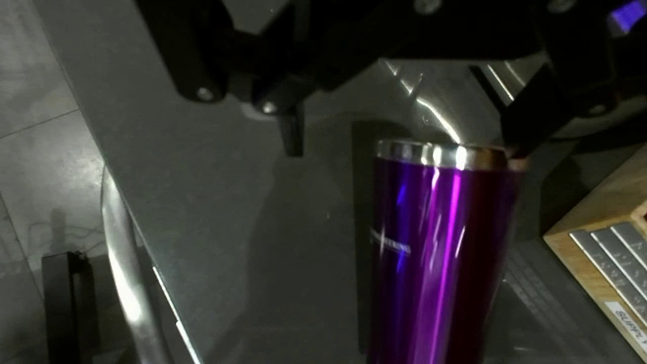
- the spot at (x=365, y=190) distance from viewpoint: 22.5 cm
